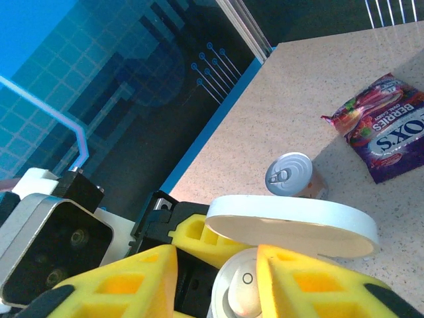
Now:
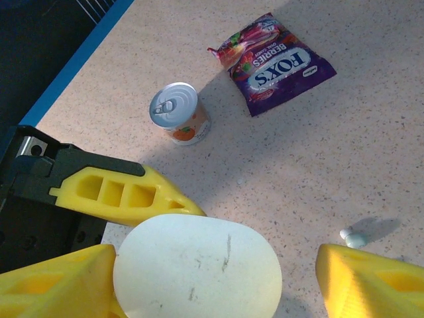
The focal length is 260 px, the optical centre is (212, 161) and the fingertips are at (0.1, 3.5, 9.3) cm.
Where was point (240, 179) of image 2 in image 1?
[367, 255]
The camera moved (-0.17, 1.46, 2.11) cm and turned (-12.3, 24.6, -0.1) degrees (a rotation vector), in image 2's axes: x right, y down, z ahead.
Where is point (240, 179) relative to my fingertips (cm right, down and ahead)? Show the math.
In image 1: (367, 255)
Lens distortion: small
Corrected for the turn = (367, 255) rotated by (12.3, -24.6, 0.1) degrees = (236, 187)
Disparity in y = 187 - 179 = 8 px, too small to triangulate
Depth by eye ≈ 35.8 cm
Right of the camera = (x - centre x) × depth / focal length = (240 - 212) × 35.8 / 260 = 3.9 cm
Down from the camera = (y - centre y) × depth / focal length = (179 - 161) × 35.8 / 260 = 2.5 cm
From the fingertips = (right, down, depth) - fingertips = (3.9, 2.5, 35.8) - (0.1, 3.5, 9.3) = (3.8, -1.0, 26.5) cm
Is that point where the fingertips would close? no
